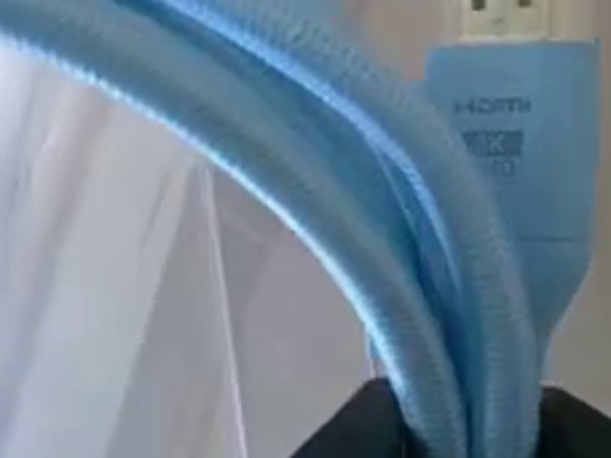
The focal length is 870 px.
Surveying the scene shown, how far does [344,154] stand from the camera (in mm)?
87

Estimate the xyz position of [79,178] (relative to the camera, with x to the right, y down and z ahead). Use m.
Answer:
(-0.051, -0.011, 0.204)

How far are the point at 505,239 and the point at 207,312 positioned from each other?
11.2 centimetres

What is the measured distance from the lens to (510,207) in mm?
92

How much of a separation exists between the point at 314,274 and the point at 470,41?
84 millimetres

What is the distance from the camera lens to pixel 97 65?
8.0cm

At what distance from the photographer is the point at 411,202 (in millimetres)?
87

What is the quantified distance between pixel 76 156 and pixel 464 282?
0.451 ft

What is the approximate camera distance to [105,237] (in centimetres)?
20.2

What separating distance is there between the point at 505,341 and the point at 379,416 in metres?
0.017

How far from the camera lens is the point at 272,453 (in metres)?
0.187

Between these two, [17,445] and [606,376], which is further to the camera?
[17,445]

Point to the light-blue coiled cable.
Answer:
[60, 22]

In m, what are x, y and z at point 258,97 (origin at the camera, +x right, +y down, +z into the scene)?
(-0.004, -0.012, 0.083)

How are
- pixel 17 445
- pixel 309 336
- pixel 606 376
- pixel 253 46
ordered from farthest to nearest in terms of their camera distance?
pixel 17 445 → pixel 309 336 → pixel 606 376 → pixel 253 46

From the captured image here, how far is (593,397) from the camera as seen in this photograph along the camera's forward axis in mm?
145

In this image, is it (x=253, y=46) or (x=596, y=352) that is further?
(x=596, y=352)

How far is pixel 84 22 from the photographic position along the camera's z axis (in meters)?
0.080
